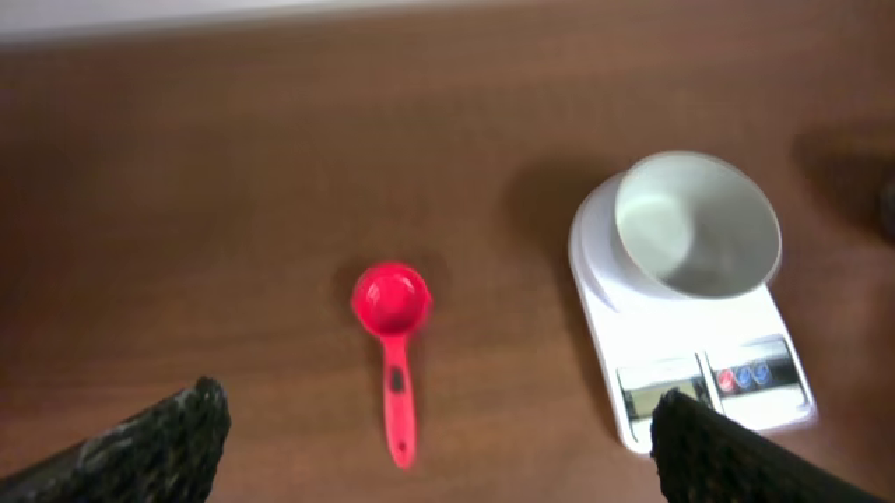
remaining gripper advance to the scoop	25.6 cm
remaining gripper advance to the bowl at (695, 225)	28.5 cm
the scoop lateral position vs fingertips	5.0 cm to the left
the bowl side relative to gripper (left/right)	Right
